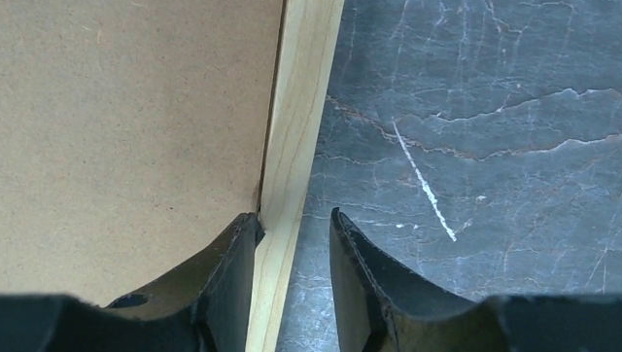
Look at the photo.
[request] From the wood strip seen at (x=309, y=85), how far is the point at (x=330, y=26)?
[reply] roughly 1.9 cm
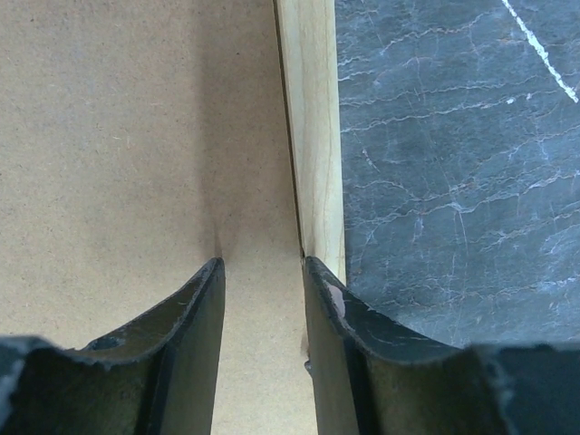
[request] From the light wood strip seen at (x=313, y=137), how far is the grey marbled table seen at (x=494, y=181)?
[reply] roughly 8.5 cm
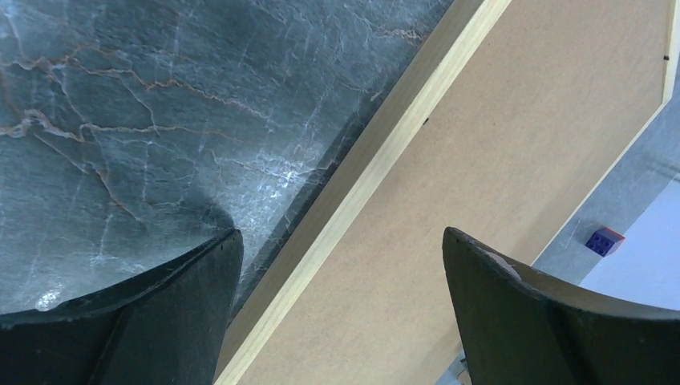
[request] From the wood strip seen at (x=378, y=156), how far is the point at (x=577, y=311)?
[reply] roughly 10.8 cm
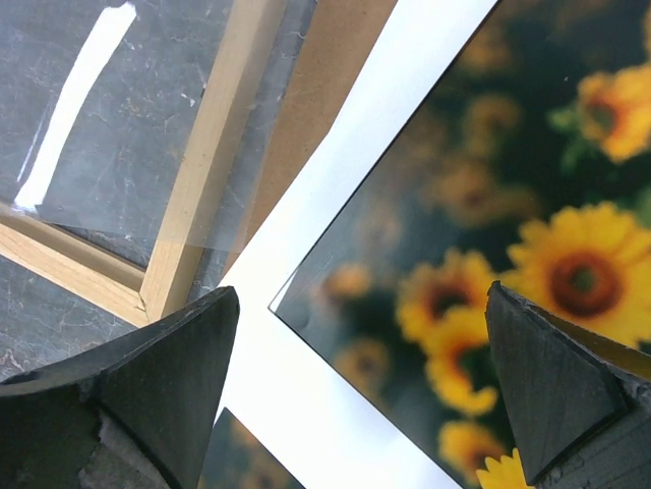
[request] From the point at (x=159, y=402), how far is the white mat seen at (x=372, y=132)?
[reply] roughly 13.1 cm
